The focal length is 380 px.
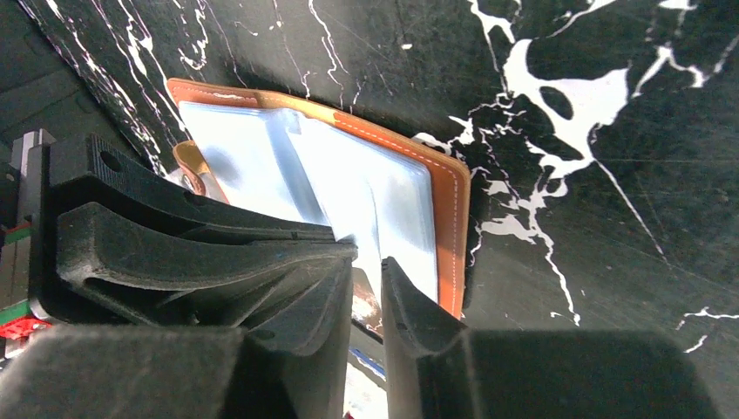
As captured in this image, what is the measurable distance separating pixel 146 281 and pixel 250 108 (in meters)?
0.088

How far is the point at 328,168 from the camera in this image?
6.32 inches

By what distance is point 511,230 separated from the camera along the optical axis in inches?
5.02

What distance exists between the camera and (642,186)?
8.9 centimetres

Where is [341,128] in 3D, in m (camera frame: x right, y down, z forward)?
(-0.011, -0.032, 0.143)

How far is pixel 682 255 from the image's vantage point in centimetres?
9.4

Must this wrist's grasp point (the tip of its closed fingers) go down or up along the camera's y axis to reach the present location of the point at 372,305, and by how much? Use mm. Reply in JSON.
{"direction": "down", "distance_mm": 44}

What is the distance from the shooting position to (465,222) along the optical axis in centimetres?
13.5

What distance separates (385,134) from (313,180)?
0.056 meters

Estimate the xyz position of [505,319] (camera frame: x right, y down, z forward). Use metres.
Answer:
(0.060, 0.047, 0.166)

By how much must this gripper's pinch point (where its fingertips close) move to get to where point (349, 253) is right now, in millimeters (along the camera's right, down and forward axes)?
(-9, 1, 38)

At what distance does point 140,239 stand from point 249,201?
107 millimetres

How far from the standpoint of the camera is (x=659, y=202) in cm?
8.9

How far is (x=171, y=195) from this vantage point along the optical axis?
0.443ft

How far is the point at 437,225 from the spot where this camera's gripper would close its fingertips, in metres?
0.031

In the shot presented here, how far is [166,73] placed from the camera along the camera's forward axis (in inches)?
8.93

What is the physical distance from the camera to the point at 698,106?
0.073 metres

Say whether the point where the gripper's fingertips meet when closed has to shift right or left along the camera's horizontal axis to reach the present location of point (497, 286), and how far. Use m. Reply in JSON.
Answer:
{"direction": "right", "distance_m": 0.054}

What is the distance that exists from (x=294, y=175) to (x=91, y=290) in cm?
9.8

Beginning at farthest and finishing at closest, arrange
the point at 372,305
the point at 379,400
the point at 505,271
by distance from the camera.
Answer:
the point at 379,400, the point at 372,305, the point at 505,271

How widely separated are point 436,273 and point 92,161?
0.129 m

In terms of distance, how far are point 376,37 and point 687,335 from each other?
12.6 cm

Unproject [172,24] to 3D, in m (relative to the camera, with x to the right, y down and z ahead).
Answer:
(-0.096, -0.092, 0.181)

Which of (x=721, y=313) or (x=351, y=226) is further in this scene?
(x=351, y=226)

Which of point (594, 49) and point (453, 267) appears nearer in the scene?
point (594, 49)

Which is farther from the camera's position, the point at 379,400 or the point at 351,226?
the point at 379,400

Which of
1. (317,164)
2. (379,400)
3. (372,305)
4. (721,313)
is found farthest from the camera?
(379,400)
